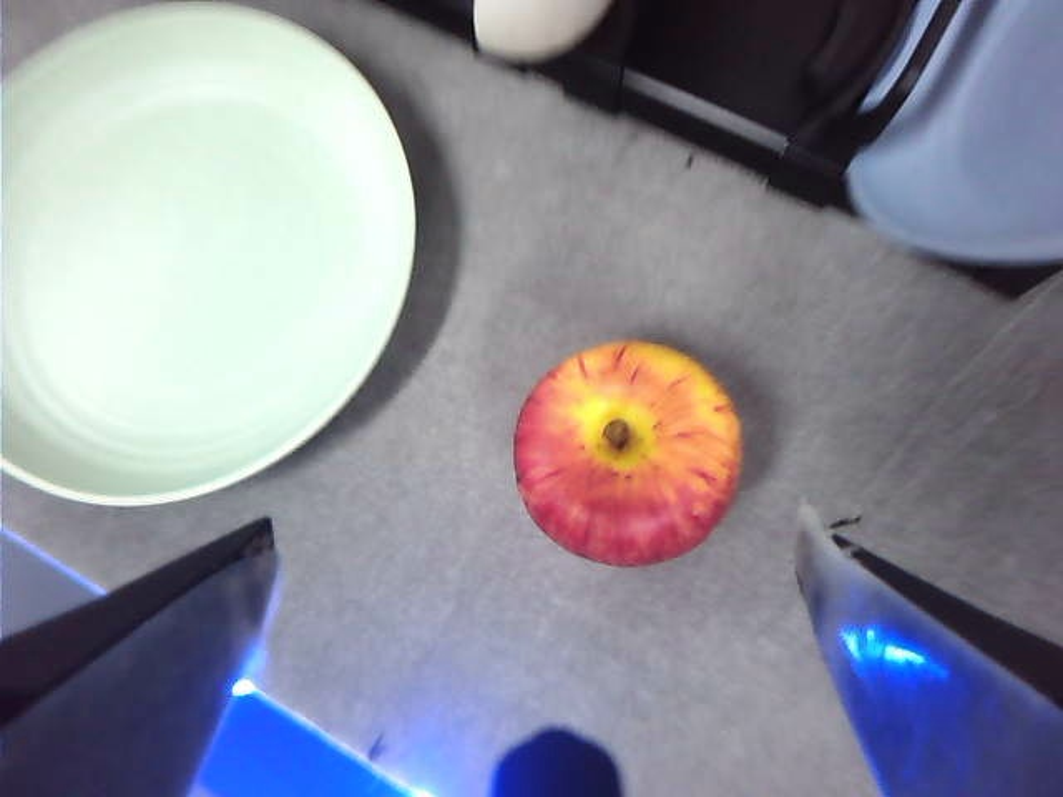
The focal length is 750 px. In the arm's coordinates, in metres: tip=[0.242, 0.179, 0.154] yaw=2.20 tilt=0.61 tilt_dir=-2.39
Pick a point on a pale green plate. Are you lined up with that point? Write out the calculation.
Pale green plate: at (208, 195)
Where the gripper would land, going straight down: (567, 555)
Error right in the image ≈ -0.152 m
Error up in the image ≈ 0.148 m
Image right, in the arm's axes = (cos(yaw), sin(yaw)) = (cos(2.20), sin(2.20)) = (-0.589, 0.808)
Image up, in the arm's axes = (-sin(yaw), cos(yaw)) = (-0.808, -0.589)
Move = error right · image right + error up · image up = -0.152 · (-0.589, 0.808) + 0.148 · (-0.808, -0.589) = (-0.030, -0.210) m
New position = tip + move = (0.242, 0.179) + (-0.030, -0.210) = (0.212, -0.031) m
Length of the move = √((-0.030)² + (-0.210)²) = 0.212 m
Lined up (within 0.02 m)? 0.212 ≥ 0.02, so no
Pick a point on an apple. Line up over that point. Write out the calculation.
Apple: at (628, 430)
Where the gripper would land, going straight down: (567, 555)
Error right in the image ≈ 0.018 m
Error up in the image ≈ 0.037 m
Image right, in the arm's axes = (cos(yaw), sin(yaw)) = (cos(2.20), sin(2.20)) = (-0.589, 0.808)
Image up, in the arm's axes = (-sin(yaw), cos(yaw)) = (-0.808, -0.589)
Move = error right · image right + error up · image up = 0.018 · (-0.589, 0.808) + 0.037 · (-0.808, -0.589) = (-0.040, -0.007) m
New position = tip + move = (0.242, 0.179) + (-0.040, -0.007) = (0.202, 0.172) m
Length of the move = √((-0.040)² + (-0.007)²) = 0.041 m
Already lined up (within 0.02 m)? 0.041 ≥ 0.02, so no
